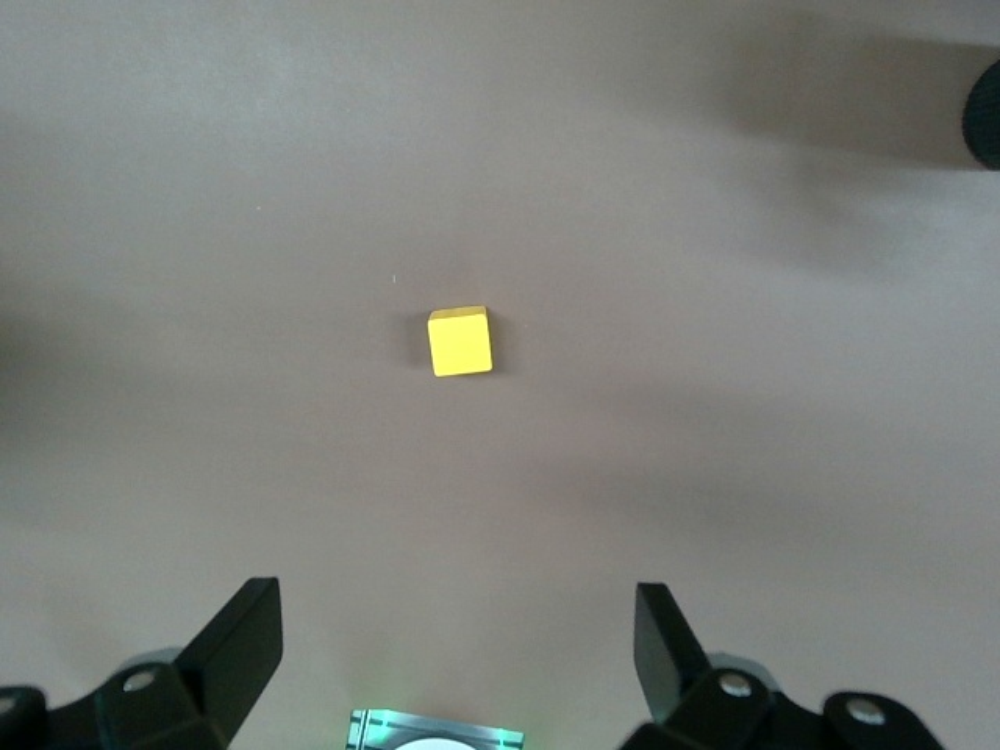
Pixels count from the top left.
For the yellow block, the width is 5.0 centimeters.
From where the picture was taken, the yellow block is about 50.3 centimeters away.
